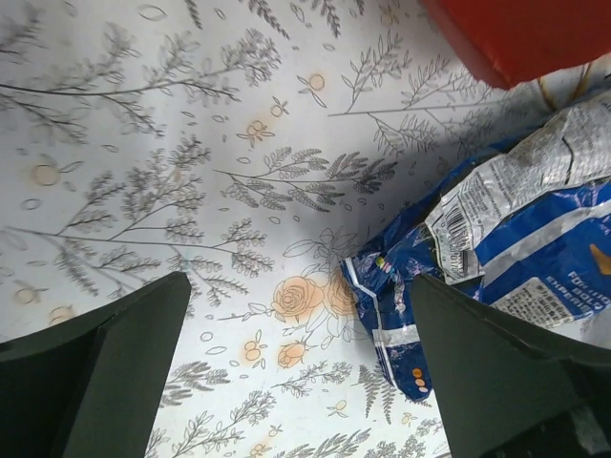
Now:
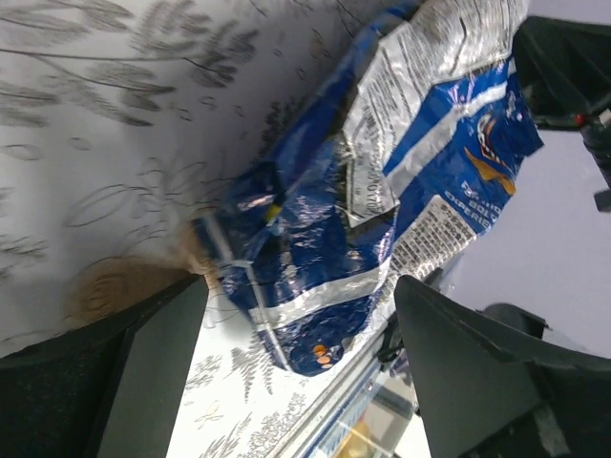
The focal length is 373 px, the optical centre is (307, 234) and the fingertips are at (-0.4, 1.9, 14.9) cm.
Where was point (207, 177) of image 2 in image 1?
[357, 242]
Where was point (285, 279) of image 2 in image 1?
[397, 311]
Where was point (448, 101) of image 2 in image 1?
[569, 204]
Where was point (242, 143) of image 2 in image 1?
[381, 224]
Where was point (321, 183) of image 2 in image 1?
[419, 251]
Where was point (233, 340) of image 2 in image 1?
[362, 358]
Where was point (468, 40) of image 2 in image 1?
[577, 159]
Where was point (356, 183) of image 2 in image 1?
[442, 253]
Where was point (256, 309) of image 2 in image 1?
[376, 330]
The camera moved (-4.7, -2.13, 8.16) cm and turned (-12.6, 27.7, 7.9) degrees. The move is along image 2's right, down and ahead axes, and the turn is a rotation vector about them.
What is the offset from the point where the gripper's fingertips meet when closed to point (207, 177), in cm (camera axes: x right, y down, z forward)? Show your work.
Same point in image 1: (357, 242)
Lens distortion: small
Without the rotation = (357, 242) rotated by (12.6, -27.7, -7.9) degrees = (164, 161)
Parallax in x = 164 - 207 = -43 px
Pixels from centre = 164 - 307 = -143 px
Depth = (focal length * move right - pixels from centre * move ahead) / parallax = (373 * (-4.7) - (-143) * 8.16) / (-43) = (-1753.1 - (-1166.88)) / (-43) = -586.22 / (-43) = 13.6 cm
Right of the camera = (x - centre x) * depth / focal length = (207 - 307) * 13.6 / 373 = -3.6 cm
Down from the camera = (y - centre y) * depth / focal length = (177 - 234) * 13.6 / 373 = -2.1 cm
From the fingertips = (right, down, depth) - fingertips = (-3.6, -2.1, 13.6) - (-0.4, 1.9, 14.9) = (-3.2, -4.0, -1.3) cm
Is that point where the fingertips would close? no
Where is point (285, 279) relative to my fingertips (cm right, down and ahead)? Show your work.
Same point in image 1: (397, 311)
Lens distortion: small
Without the rotation = (397, 311) rotated by (12.6, -27.7, -7.9) degrees = (217, 226)
Parallax in x = 217 - 285 = -68 px
Pixels from centre = 217 - 307 = -90 px
Depth = (focal length * move right - pixels from centre * move ahead) / parallax = (373 * (-4.7) - (-90) * 8.16) / (-68) = (-1753.1 - (-734.4)) / (-68) = -1018.7 / (-68) = 15.0 cm
Right of the camera = (x - centre x) * depth / focal length = (285 - 307) * 15.0 / 373 = -0.9 cm
Down from the camera = (y - centre y) * depth / focal length = (279 - 234) * 15.0 / 373 = 1.8 cm
From the fingertips = (right, down, depth) - fingertips = (-0.9, 1.8, 15.0) - (-0.4, 1.9, 14.9) = (-0.5, -0.1, 0.1) cm
Is that point where the fingertips would close? yes
